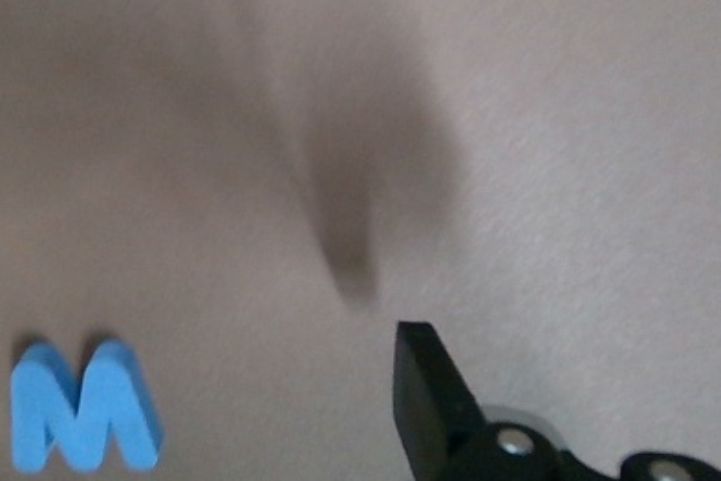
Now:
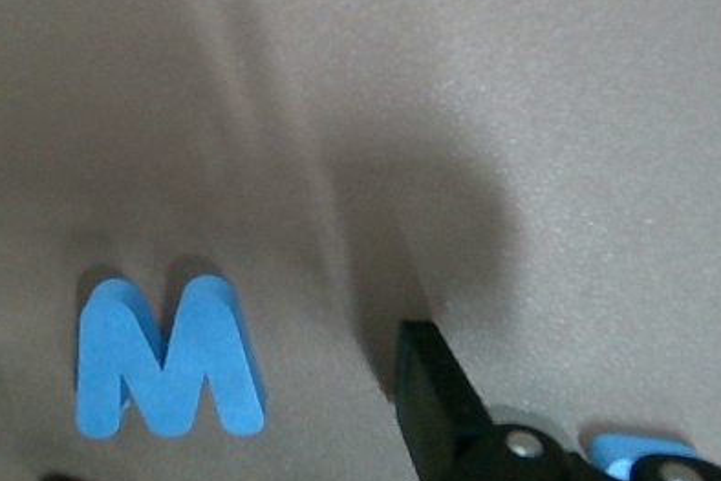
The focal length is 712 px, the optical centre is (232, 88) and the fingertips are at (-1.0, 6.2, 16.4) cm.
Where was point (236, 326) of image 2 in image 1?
[131, 382]
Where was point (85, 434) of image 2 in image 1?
[19, 470]
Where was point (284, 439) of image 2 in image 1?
[177, 471]
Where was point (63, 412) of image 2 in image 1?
[3, 449]
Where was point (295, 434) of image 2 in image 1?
[187, 465]
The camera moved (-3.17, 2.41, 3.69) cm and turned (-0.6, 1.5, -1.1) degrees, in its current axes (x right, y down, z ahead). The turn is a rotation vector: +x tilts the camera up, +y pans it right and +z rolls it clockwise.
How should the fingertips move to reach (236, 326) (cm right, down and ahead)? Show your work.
Same point in image 1: (131, 382)
Lens distortion: small
Without the rotation = (131, 382) rotated by (0.6, -1.5, 1.1) degrees = (107, 372)
Parallax in x = 107 − 236 = -129 px
Pixels from centre = 107 − 232 = -125 px
Depth = (focal length × move right − pixels from centre × move ahead) ÷ parallax = (712 × (-3.17) − (-125) × 3.69) ÷ (-129) = (-2257.04 − (-461.25)) ÷ (-129) = -1795.79 ÷ (-129) = 13.9 cm
Right of the camera = (x − centre x) × depth ÷ focal length = (236 − 232) × 13.9 ÷ 712 = 0.1 cm
Down from the camera = (y − centre y) × depth ÷ focal length = (326 − 88) × 13.9 ÷ 712 = 4.6 cm
Offset = (right, down, depth) − fingertips = (0.1, 4.6, 13.9) − (-1.0, 6.2, 16.4) = (1.1, -1.6, -2.5) cm
Is that point where the fingertips would close? maybe
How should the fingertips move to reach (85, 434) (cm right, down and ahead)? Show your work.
Same point in image 1: (19, 470)
Lens distortion: small
Without the rotation = (19, 470) rotated by (0.6, -1.5, 1.1) degrees = (-8, 459)
Parallax in x = -8 − 85 = -93 px
Pixels from centre = -8 − 232 = -240 px
Depth = (focal length × move right − pixels from centre × move ahead) ÷ parallax = (712 × (-3.17) − (-240) × 3.69) ÷ (-93) = (-2257.04 − (-885.6)) ÷ (-93) = -1371.44 ÷ (-93) = 14.7 cm
Right of the camera = (x − centre x) × depth ÷ focal length = (85 − 232) × 14.7 ÷ 712 = -3.0 cm
Down from the camera = (y − centre y) × depth ÷ focal length = (434 − 88) × 14.7 ÷ 712 = 7.1 cm
Offset = (right, down, depth) − fingertips = (-3.0, 7.1, 14.7) − (-1.0, 6.2, 16.4) = (-2.0, 0.9, -1.7) cm
Is that point where the fingertips would close? maybe
